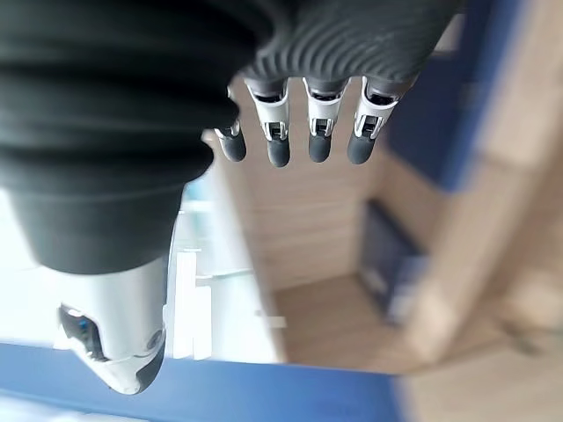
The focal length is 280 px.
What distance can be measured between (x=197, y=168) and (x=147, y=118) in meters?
0.018

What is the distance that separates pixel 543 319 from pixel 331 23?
1068 millimetres

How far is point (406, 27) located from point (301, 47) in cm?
2.6

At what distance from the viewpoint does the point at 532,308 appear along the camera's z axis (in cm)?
75.7

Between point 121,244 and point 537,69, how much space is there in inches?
18.49

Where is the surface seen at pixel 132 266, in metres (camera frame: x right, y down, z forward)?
(-0.034, 0.011, 0.070)

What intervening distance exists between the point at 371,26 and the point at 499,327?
1023 mm

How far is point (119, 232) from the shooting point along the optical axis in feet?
0.202

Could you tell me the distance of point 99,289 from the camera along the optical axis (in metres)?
0.071

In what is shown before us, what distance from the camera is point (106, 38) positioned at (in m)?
0.043

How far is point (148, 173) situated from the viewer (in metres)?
0.055

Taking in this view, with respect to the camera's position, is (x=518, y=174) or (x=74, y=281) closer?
(x=74, y=281)

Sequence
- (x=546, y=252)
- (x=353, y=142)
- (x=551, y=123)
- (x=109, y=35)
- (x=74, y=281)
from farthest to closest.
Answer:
1. (x=546, y=252)
2. (x=551, y=123)
3. (x=353, y=142)
4. (x=74, y=281)
5. (x=109, y=35)

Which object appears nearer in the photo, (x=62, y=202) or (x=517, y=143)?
(x=62, y=202)

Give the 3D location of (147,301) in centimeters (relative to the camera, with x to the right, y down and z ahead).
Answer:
(-3.6, 2.4, 8.2)

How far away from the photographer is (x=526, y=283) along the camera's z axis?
2.414ft

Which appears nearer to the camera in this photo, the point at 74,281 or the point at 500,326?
the point at 74,281

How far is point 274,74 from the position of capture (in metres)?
0.081

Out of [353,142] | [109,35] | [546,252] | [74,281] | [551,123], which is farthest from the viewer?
[546,252]

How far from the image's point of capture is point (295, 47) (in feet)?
0.230

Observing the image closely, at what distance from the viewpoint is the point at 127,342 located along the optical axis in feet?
0.301

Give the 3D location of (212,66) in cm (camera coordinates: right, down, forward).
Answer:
(-1.1, -3.2, 5.7)
